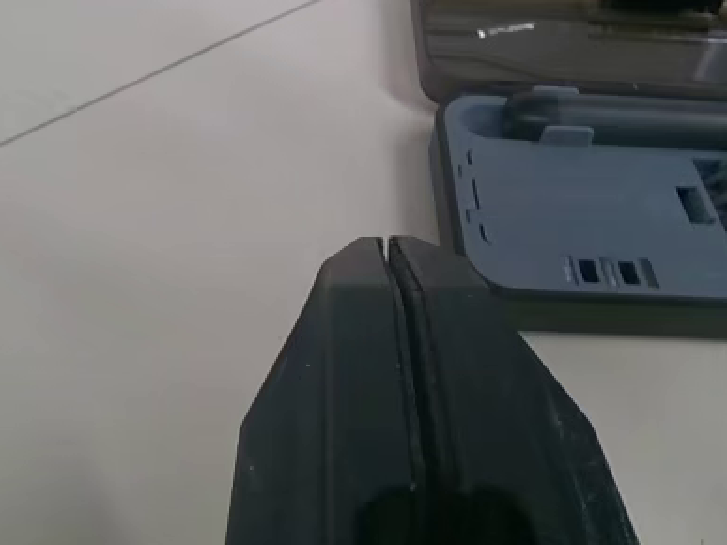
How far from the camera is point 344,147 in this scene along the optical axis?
0.762ft

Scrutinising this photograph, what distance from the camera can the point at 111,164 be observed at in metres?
0.22

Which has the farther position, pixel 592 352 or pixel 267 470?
pixel 592 352

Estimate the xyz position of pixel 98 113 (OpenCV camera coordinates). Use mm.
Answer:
(-86, -51, 231)

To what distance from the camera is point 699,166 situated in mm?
223

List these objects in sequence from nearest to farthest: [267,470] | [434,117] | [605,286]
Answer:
[267,470], [605,286], [434,117]

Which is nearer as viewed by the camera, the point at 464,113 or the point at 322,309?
the point at 322,309

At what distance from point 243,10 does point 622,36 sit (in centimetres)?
14.6

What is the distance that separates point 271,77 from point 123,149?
5.9 centimetres

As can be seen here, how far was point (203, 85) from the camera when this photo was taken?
0.24 meters

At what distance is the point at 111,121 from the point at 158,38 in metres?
0.05

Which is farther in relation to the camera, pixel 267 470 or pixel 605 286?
pixel 605 286

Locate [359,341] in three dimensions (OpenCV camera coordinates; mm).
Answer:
(0, 6, 71)

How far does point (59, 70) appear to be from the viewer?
243mm

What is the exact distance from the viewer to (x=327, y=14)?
0.915ft

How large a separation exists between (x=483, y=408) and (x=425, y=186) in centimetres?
16.4

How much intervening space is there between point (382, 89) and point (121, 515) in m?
0.16

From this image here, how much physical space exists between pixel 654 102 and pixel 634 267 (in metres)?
0.06

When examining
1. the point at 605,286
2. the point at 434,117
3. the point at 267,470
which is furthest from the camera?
the point at 434,117

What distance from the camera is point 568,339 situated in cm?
19.5

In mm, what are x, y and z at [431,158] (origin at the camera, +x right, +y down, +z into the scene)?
(20, -35, 224)

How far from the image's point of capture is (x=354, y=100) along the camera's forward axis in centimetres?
24.7

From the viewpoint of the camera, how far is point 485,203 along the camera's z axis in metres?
0.20
